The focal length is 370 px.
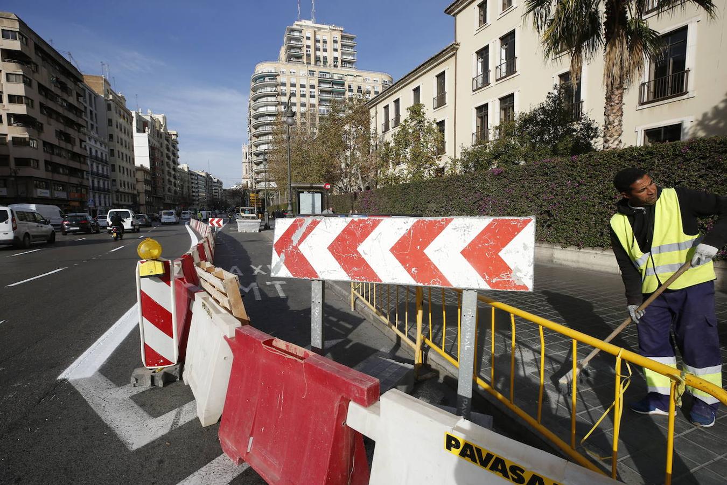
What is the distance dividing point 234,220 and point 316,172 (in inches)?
1356

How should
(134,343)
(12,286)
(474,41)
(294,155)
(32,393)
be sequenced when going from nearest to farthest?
(32,393) → (134,343) → (12,286) → (474,41) → (294,155)

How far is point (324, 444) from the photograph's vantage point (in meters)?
1.92

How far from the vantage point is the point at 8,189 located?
146 feet

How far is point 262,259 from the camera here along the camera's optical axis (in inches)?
497

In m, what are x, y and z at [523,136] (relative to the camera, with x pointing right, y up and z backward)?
(6.04, 4.02, -13.98)

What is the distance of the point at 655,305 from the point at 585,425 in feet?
3.43

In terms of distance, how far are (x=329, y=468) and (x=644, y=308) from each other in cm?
254

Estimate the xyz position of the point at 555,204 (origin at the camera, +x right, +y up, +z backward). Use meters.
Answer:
(5.30, 1.05, -10.21)

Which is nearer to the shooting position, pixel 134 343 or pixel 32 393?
pixel 32 393

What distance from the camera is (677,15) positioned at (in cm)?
1260

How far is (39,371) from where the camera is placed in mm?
3797

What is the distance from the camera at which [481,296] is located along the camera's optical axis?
10.8ft

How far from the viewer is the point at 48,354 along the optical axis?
13.9 feet

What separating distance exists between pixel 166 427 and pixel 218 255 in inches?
450

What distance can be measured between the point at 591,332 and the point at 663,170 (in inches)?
204

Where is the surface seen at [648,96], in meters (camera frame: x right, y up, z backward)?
(10.51, 5.37, -13.63)

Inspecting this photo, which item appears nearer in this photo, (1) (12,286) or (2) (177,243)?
(1) (12,286)

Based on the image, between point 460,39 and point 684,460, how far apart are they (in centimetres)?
2504

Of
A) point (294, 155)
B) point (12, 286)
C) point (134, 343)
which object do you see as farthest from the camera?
point (294, 155)

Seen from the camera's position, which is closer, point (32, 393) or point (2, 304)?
point (32, 393)

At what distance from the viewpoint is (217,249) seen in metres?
15.4

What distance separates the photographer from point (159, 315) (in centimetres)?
360
